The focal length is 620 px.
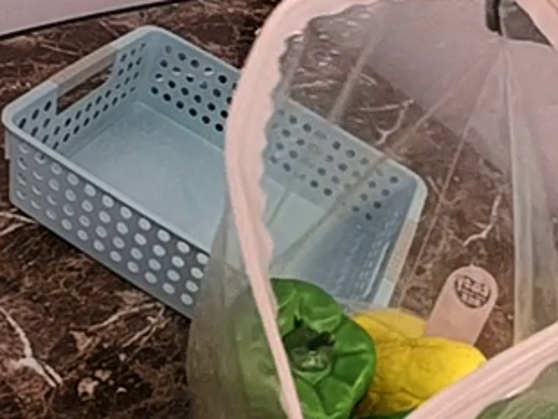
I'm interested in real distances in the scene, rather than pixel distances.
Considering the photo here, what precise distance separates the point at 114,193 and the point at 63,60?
292 mm

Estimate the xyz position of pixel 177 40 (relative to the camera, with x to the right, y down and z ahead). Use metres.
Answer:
(-0.093, -0.154, 0.547)

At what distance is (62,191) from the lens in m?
0.409

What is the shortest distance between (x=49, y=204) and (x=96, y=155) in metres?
0.104

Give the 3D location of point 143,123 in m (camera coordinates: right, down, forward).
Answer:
(-0.129, -0.082, 0.575)

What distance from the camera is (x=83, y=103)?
49.4 cm

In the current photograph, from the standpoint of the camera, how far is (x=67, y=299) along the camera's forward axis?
41.4cm

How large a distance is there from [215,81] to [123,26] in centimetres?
21.4

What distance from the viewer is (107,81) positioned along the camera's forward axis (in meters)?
0.517

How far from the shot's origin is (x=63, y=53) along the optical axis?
61.8 centimetres

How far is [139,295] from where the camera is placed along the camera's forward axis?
44.0cm

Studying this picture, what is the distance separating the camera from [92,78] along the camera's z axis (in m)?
0.487

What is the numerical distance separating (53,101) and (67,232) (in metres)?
0.100

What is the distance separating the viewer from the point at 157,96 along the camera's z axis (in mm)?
584

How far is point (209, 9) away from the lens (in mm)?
802

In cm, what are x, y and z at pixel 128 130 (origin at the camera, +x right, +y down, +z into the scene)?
(-13.9, -7.4, 56.0)
